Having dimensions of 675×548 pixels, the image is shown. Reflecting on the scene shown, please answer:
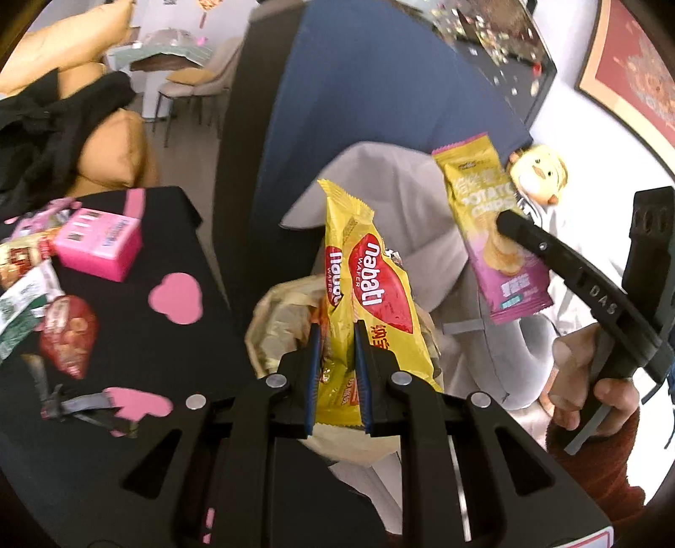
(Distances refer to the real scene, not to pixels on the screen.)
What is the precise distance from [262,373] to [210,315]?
0.295 feet

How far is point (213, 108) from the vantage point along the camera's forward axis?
203.3cm

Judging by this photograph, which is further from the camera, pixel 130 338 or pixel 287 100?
pixel 287 100

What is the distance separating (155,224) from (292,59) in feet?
1.02

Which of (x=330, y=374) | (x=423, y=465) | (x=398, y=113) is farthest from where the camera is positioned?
(x=398, y=113)

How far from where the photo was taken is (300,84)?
308mm

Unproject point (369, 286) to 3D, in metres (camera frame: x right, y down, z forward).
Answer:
(0.018, 0.009, 0.134)

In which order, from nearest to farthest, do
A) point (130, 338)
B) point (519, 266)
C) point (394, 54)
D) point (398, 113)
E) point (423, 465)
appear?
point (423, 465)
point (519, 266)
point (130, 338)
point (394, 54)
point (398, 113)

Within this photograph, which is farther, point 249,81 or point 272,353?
point 249,81

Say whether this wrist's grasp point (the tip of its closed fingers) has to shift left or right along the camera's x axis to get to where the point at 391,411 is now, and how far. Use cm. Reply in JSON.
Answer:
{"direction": "right", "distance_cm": 1.7}

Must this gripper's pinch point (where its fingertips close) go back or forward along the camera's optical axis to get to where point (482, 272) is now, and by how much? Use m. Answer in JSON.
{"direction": "forward", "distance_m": 0.025}

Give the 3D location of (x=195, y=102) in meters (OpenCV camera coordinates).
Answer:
(-1.505, -1.801, 2.063)

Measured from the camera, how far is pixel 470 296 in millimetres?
342

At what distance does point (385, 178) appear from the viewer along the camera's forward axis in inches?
15.24

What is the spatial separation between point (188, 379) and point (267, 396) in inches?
7.50

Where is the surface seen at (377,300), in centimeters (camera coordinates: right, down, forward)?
(2.2, 1.6, 13.1)

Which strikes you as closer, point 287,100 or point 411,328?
point 411,328

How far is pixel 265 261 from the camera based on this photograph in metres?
0.56

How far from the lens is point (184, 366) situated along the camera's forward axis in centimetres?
20.8

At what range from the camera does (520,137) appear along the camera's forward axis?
684 millimetres

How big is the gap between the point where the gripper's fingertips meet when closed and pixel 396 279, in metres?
0.05

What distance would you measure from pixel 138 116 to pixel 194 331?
1.523 feet

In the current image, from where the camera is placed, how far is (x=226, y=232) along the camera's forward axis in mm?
697

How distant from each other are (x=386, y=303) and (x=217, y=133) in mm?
2446

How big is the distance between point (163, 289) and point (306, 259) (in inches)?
15.43

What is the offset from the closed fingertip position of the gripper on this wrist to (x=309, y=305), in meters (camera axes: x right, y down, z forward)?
(-0.031, 0.010, 0.189)

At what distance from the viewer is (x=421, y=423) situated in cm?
5.6
